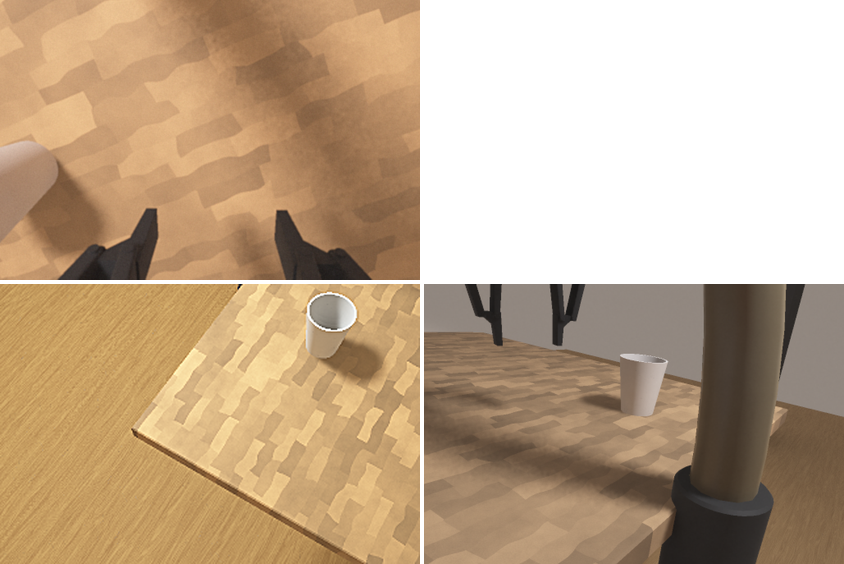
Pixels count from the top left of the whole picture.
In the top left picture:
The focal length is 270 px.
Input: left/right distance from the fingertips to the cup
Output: 5.9 in to the left, approximately.
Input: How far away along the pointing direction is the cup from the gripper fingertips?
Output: 1.9 in in the pointing direction.
